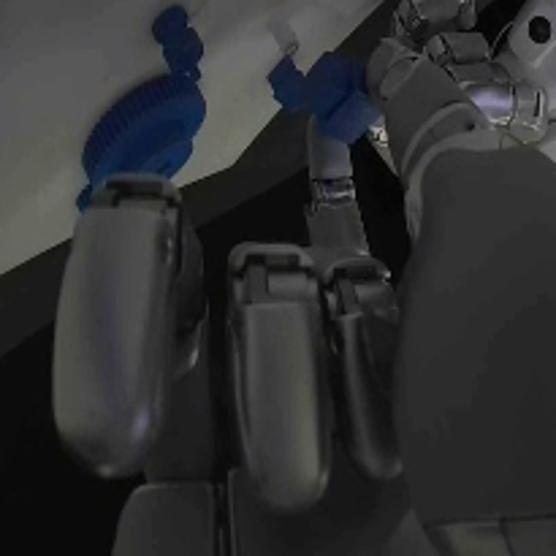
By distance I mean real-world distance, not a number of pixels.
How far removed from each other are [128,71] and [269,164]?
33.1 cm

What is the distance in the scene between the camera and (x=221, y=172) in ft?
1.117

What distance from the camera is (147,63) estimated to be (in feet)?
0.442

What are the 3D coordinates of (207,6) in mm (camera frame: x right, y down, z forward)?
(-33, -81, 128)

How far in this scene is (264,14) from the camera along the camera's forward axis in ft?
0.517

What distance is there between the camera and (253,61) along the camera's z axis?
0.193 metres

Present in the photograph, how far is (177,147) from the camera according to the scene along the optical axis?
168 millimetres

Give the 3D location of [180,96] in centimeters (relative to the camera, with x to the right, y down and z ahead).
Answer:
(-4.6, -6.1, 15.4)

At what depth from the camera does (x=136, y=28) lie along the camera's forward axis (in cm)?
11.4

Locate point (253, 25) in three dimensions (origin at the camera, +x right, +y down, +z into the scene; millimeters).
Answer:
(-17, -94, 161)

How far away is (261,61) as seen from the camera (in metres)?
0.201

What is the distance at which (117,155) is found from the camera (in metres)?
0.152

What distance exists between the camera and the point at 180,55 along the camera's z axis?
11.6 cm

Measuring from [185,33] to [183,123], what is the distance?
0.055 meters
